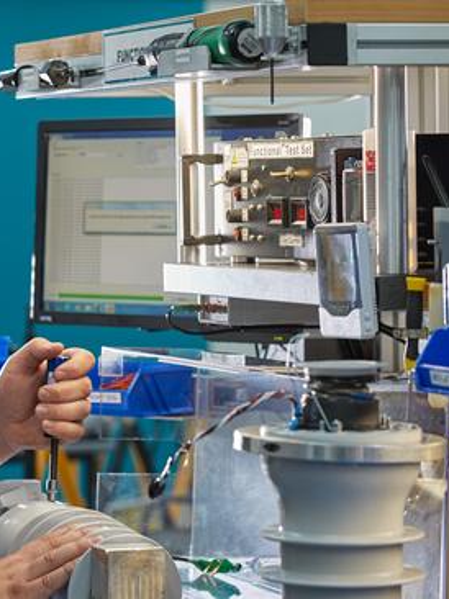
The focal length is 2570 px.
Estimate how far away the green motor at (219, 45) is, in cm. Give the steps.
Opposite edges: (180, 45), (255, 31)
Real span ≈ 7.5 cm
Span in the image = √((255 − 180)² + (45 − 31)²) = 76 px
Distance = focal length × real span ÷ span in the image = 2570 × 7.5 ÷ 76 = 253.6 cm
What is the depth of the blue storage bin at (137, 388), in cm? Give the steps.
Opposite edges: (93, 386), (194, 386)
Real span ≈ 11.1 cm
Span in the image = 194 − 93 = 101 px
Distance = focal length × real span ÷ span in the image = 2570 × 11.1 ÷ 101 = 282.4 cm
